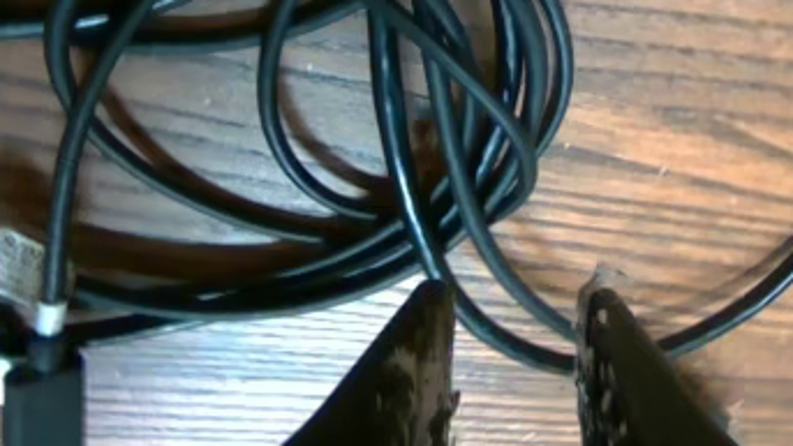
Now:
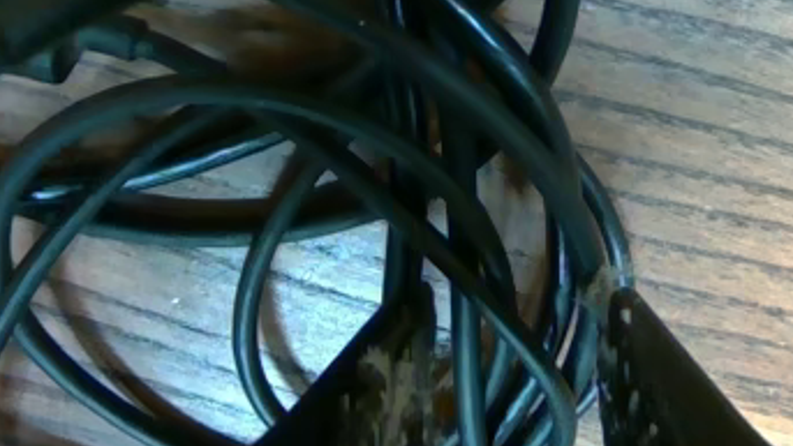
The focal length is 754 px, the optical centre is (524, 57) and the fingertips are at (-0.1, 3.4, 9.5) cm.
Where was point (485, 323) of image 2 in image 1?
[454, 83]
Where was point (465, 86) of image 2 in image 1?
out of view
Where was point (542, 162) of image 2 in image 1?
out of view
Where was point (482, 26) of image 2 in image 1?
out of view
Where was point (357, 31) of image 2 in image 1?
out of view
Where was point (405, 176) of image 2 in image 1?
out of view
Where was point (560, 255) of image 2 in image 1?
[505, 20]
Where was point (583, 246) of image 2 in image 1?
[525, 6]
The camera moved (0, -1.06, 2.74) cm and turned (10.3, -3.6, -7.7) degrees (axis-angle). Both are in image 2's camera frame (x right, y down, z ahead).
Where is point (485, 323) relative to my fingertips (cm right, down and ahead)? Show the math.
In image 1: (454, 83)
Lens distortion: small
With the camera's turn undone = (454, 83) rotated by (-10.3, 3.6, 7.7) degrees = (488, 214)
Parallax in y = 214 - 323 = -109 px
Pixels from centre = 214 - 57 = 157 px
Depth = (focal length · move down - pixels from centre · move ahead) / parallax = (754 · (-1.06) - 157 · 2.74) / (-109) = (-799.24 - 430.18) / (-109) = -1229.42 / (-109) = 11.3 cm
Right of the camera = (x - centre x) · depth / focal length = (485 - 524) · 11.3 / 754 = -0.6 cm
Down from the camera = (y - centre y) · depth / focal length = (323 - 57) · 11.3 / 754 = 4.0 cm
From the fingertips = (right, down, depth) - fingertips = (-0.6, 4.0, 11.3) - (-0.1, 3.4, 9.5) = (-0.5, 0.6, 1.8) cm
Is that point where the fingertips would close? maybe
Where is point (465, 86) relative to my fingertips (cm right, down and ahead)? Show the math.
In image 1: out of view, so can't triangulate
Estimated depth ≈ 9.1 cm
Right of the camera = (x - centre x) · depth / focal length = (465 - 524) · 9.1 / 754 = -0.7 cm
Down from the camera = (y - centre y) · depth / focal length = (86 - 57) · 9.1 / 754 = 0.3 cm
From the fingertips = (right, down, depth) - fingertips = (-0.7, 0.3, 9.1) - (-0.1, 3.4, 9.5) = (-0.6, -3.1, -0.4) cm
Is that point where the fingertips would close? no
